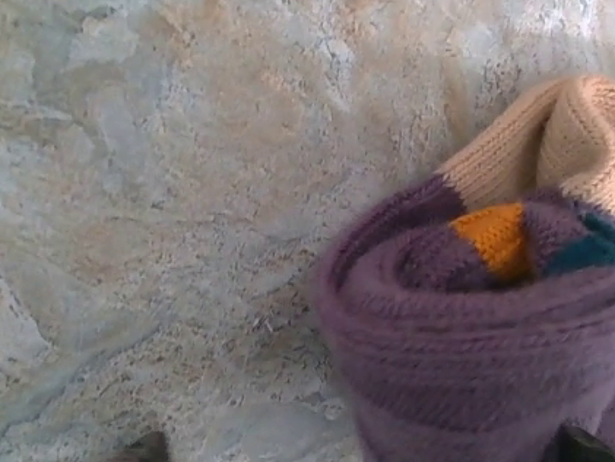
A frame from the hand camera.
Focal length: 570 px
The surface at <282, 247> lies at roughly 95 millimetres from the camera.
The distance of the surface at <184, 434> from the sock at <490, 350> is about 56 millimetres.
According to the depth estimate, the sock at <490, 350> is 71 millimetres from the camera.
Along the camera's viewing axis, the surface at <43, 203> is 79 millimetres out.
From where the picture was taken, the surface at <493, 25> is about 97 millimetres away.
